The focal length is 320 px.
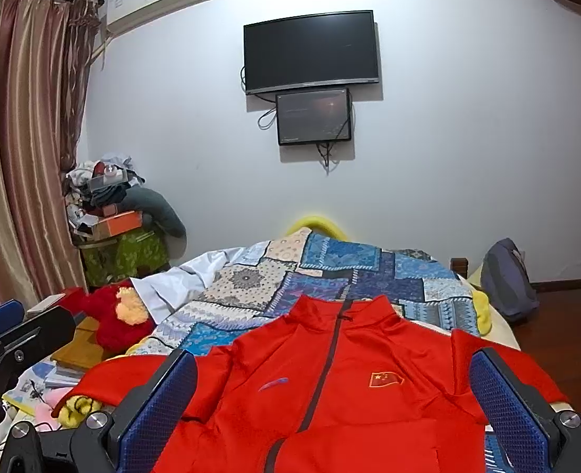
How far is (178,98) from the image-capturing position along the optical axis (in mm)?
1860

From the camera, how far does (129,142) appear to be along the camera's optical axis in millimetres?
2009

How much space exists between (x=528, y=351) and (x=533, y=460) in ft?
5.245

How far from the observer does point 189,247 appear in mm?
2115

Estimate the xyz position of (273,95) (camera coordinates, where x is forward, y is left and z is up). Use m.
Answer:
(1.737, 0.114, 0.812)

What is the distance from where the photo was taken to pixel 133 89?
1909 mm

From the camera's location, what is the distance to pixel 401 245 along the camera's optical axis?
5.970ft

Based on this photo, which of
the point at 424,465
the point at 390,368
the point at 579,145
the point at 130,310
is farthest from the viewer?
the point at 579,145

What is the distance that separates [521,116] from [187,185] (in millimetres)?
2115

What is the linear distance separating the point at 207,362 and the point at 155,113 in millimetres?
1831

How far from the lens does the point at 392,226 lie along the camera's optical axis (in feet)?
5.907

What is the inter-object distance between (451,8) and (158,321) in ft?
6.878

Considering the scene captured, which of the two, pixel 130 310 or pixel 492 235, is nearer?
pixel 130 310

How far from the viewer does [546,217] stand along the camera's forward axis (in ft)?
5.063

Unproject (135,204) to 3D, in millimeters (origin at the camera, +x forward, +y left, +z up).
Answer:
(1768, 932, 199)

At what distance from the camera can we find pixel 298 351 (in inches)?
24.21

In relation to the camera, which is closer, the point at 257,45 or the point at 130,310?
the point at 130,310

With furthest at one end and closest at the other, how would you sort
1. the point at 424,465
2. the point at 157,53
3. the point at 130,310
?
the point at 157,53, the point at 130,310, the point at 424,465

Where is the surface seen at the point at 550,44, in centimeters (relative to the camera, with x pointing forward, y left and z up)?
(123.9, -154.9, 125.4)

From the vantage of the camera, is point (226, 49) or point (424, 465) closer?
point (424, 465)

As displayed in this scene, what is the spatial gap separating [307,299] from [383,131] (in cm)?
129.0

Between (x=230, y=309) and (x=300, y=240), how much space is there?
389mm

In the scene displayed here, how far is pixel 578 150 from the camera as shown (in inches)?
53.88
